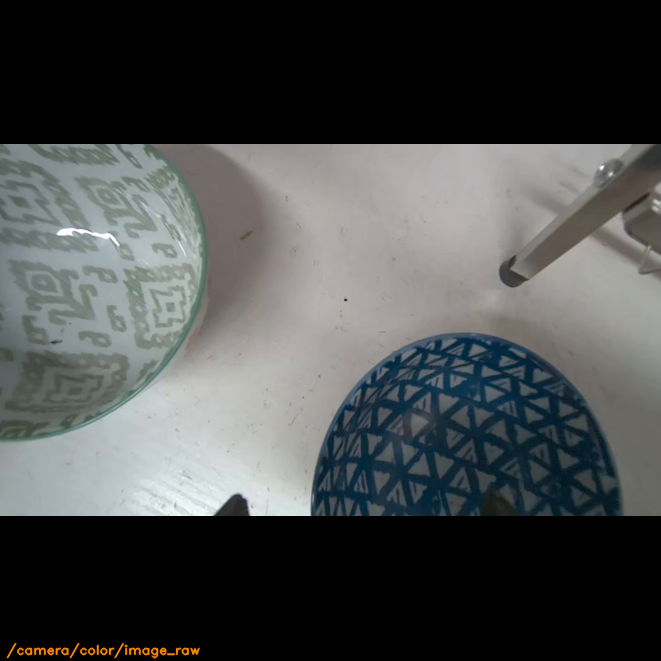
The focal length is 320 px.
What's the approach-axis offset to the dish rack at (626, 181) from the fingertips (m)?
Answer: Roughly 0.059 meters.
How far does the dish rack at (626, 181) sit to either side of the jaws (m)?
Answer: For the dish rack at (626, 181): 0.093 meters right.
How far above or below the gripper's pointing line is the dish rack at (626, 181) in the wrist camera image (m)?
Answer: Approximately 0.080 meters up.
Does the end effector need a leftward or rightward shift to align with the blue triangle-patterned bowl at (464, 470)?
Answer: Should be right.
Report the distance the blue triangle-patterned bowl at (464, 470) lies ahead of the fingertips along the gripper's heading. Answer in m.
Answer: The blue triangle-patterned bowl at (464, 470): 0.055 meters.
